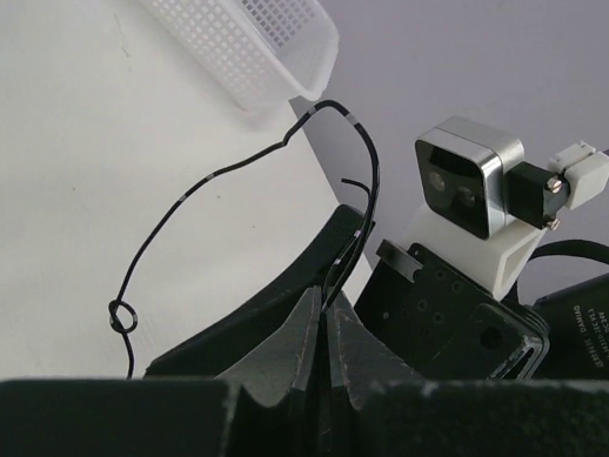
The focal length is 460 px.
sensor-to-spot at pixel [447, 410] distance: 3 cm
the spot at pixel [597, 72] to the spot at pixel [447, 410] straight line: 72 cm
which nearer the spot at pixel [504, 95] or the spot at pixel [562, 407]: the spot at pixel [562, 407]
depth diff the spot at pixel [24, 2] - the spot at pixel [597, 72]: -15 cm
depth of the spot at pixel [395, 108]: 75 cm
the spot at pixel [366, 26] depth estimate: 75 cm
